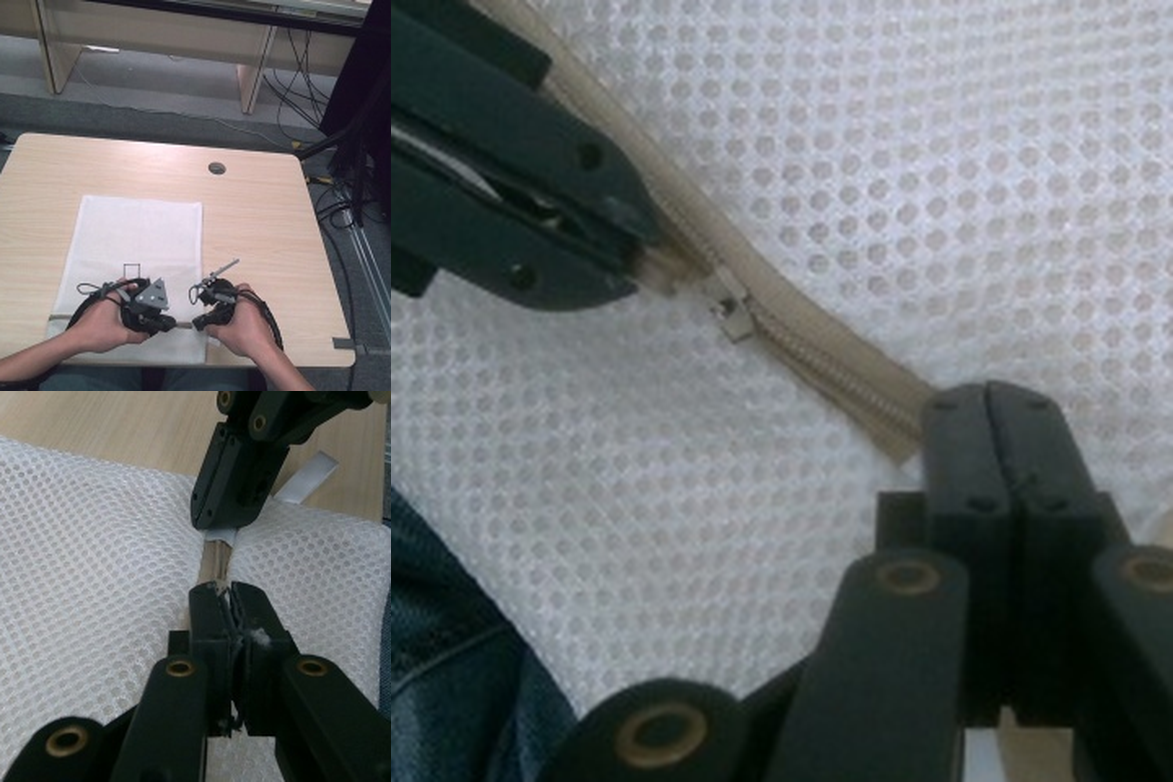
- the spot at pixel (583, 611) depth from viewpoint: 0.12 m
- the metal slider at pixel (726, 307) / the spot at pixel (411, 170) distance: 0.04 m
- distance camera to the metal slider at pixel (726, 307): 0.12 m
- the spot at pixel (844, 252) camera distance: 0.11 m
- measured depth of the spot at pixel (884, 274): 0.11 m
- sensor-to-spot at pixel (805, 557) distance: 0.11 m
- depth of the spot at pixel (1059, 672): 0.07 m
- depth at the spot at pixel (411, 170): 0.09 m
